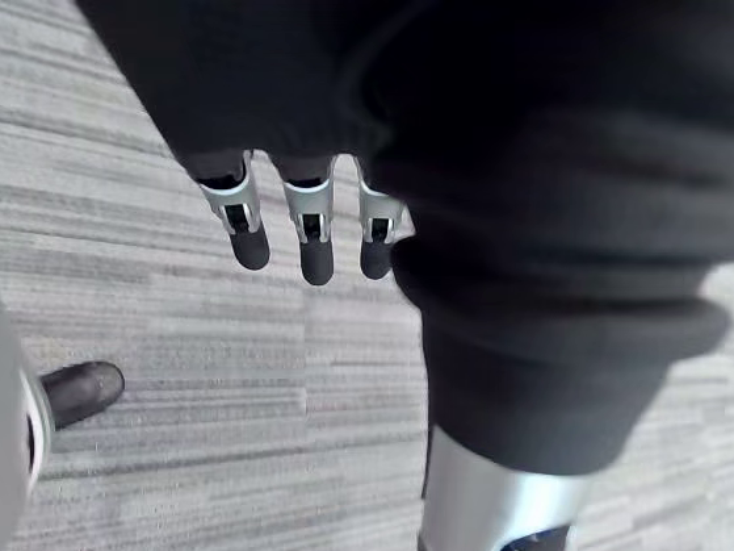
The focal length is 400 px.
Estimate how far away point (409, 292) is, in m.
0.064
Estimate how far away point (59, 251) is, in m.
0.518
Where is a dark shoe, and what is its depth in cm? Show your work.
Location: (86, 388)
Endpoints: (77, 365), (93, 415)
Span in the image = √((93 - 77)² + (415 - 365)²) = 52 px
Real span ≈ 6.6 cm
Distance from the camera = focal length × real span / span in the image = 400 × 6.6 / 52 = 50.8 cm
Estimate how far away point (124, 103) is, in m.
0.580
